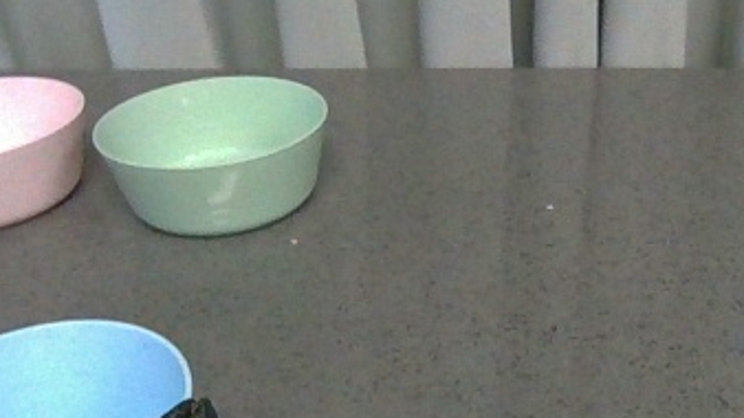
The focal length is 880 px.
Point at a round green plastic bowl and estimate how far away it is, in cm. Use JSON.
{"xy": [192, 137], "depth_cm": 49.6}
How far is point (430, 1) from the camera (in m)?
0.625
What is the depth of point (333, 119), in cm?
55.1
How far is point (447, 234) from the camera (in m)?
0.431
